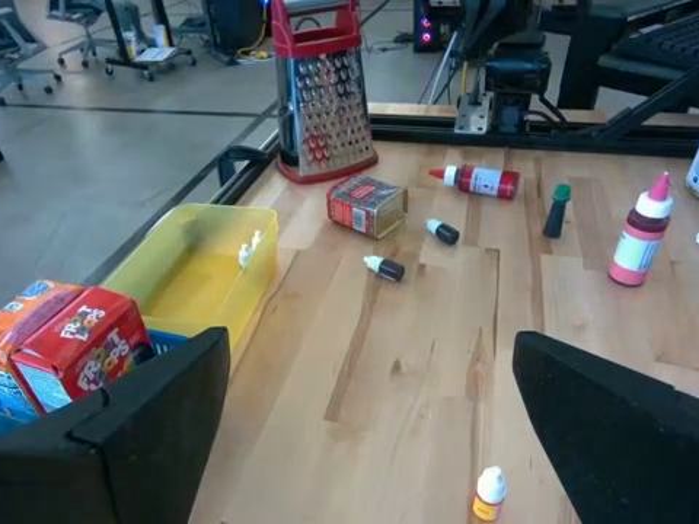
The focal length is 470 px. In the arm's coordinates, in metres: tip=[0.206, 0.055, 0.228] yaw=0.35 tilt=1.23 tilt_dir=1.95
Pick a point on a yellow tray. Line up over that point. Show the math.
Yellow tray: pixel (188, 284)
Where the gripper would land: below the picture
Gap right in the picture ≈ -0.174 m
Gap up in the picture ≈ 0.284 m
Picture right, in the arm's axes = (cos(yaw), sin(yaw)) = (cos(0.35), sin(0.35)) = (0.939, 0.343)
Picture up, in the arm's axes = (-sin(yaw), cos(yaw)) = (-0.343, 0.939)
Move = gap right × picture right + gap up × picture up = -0.174 × (0.939, 0.343) + 0.284 × (-0.343, 0.939) = (-0.261, 0.207) m
Goal = tip + move = (0.206, 0.055) + (-0.261, 0.207) = (-0.055, 0.262) m
Distance to move = √((-0.261)² + 0.207²) = 0.333 m
Lined up before moving (within 0.02 m)? 0.333 ≥ 0.02, so no
